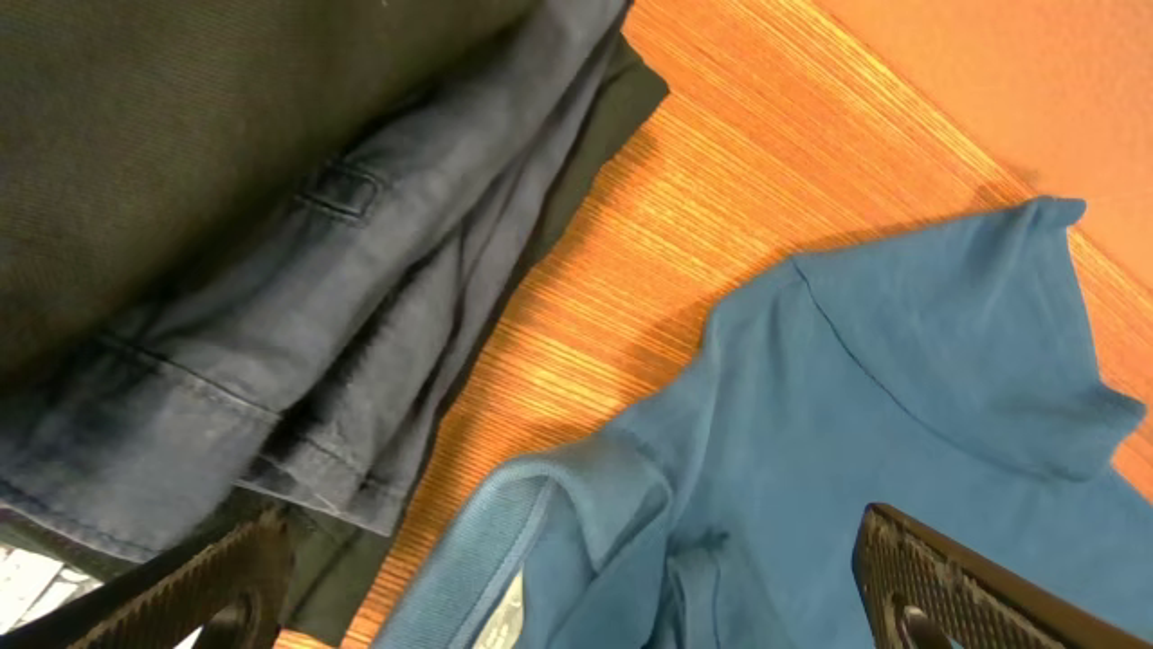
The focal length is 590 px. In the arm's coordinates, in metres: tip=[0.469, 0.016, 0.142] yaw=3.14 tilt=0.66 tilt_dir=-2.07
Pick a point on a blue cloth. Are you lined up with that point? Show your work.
Blue cloth: at (890, 381)
Spot straight below the gripper: (446, 446)
Gap right in the picture ≈ 0.234 m
Gap up in the picture ≈ 0.028 m
Picture right, in the arm's axes = (cos(yaw), sin(yaw)) = (cos(3.14), sin(3.14)) = (-1.000, 0.002)
Picture up, in the arm's axes = (-sin(yaw), cos(yaw)) = (-0.002, -1.000)
Move = gap right × picture right + gap up × picture up = 0.234 × (-1.000, 0.002) + 0.028 × (-0.002, -1.000) = (-0.234, -0.028) m
Target = tip + move = (0.469, 0.016) + (-0.234, -0.028) = (0.235, -0.012) m
Distance to move = √((-0.234)² + (-0.028)²) = 0.236 m
Lined up (within 0.02 m)? 0.236 ≥ 0.02, so no
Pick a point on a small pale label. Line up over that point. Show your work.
Small pale label: at (510, 613)
Spot straight below the gripper: (446, 446)
Gap right in the picture ≈ 0.027 m
Gap up in the picture ≈ -0.066 m
Picture right, in the arm's axes = (cos(yaw), sin(yaw)) = (cos(3.14), sin(3.14)) = (-1.000, 0.002)
Picture up, in the arm's axes = (-sin(yaw), cos(yaw)) = (-0.002, -1.000)
Move = gap right × picture right + gap up × picture up = 0.027 × (-1.000, 0.002) + (-0.066) × (-0.002, -1.000) = (-0.027, 0.066) m
Target = tip + move = (0.469, 0.016) + (-0.027, 0.066) = (0.442, 0.082) m
Distance to move = √((-0.027)² + 0.066²) = 0.071 m
Lined up before the move (within 0.02 m)? 0.071 ≥ 0.02, so no
